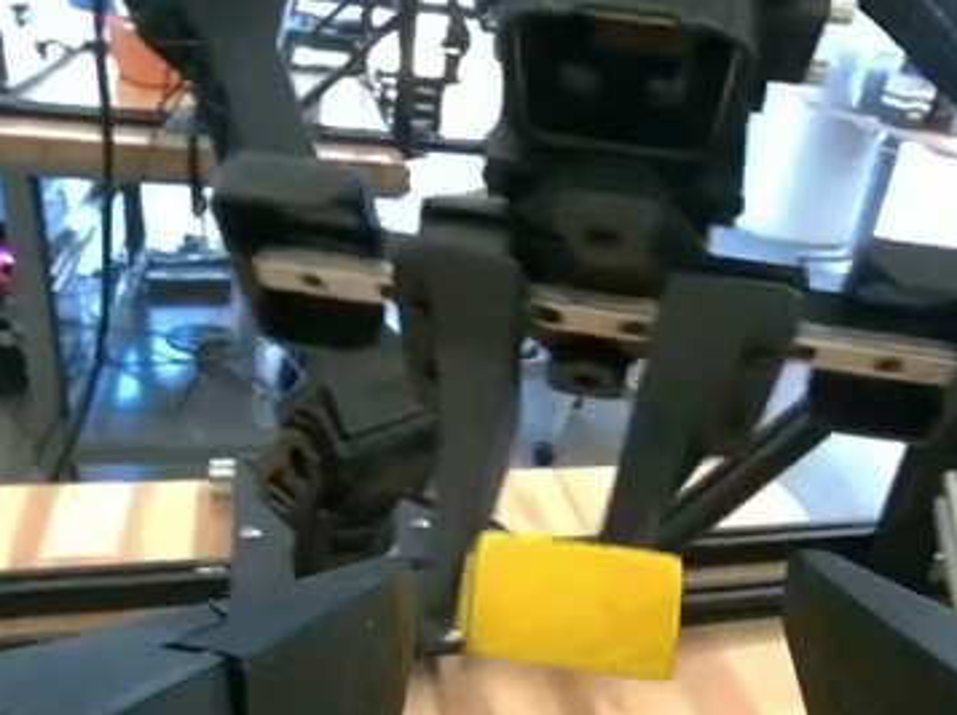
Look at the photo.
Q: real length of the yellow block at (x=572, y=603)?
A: ~0.029m
